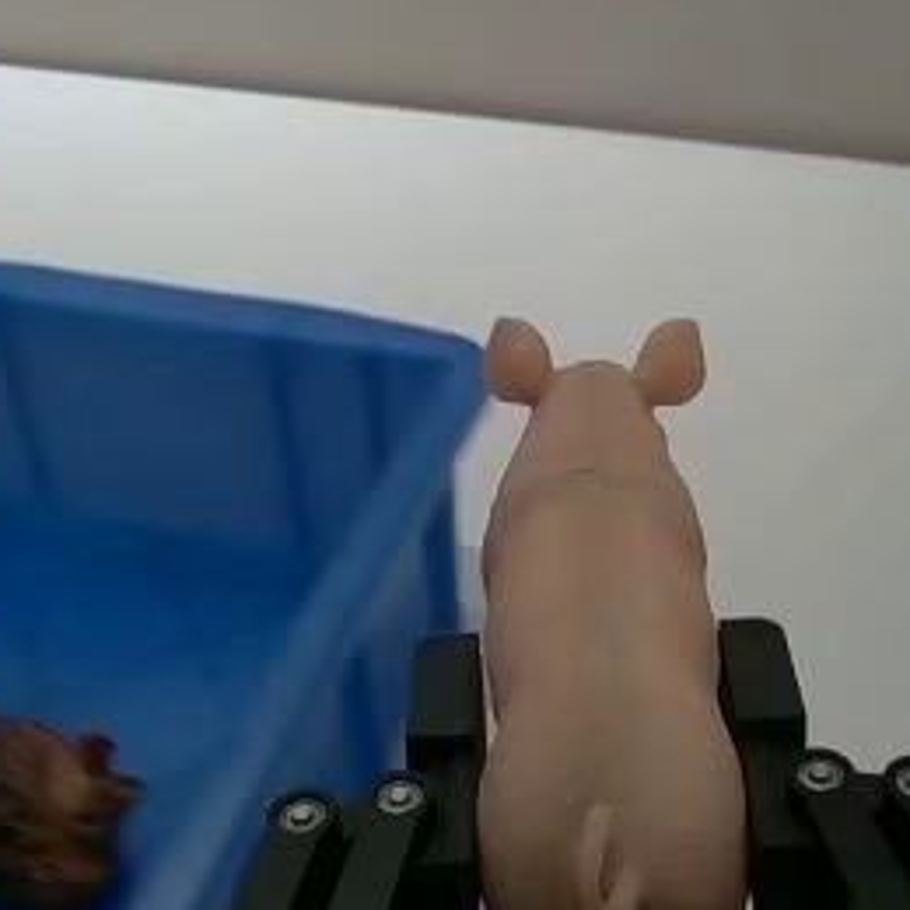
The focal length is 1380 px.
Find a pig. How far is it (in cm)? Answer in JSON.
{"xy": [610, 785], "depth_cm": 14.5}
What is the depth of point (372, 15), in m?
0.57
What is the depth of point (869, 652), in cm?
33.2
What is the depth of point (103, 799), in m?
0.27
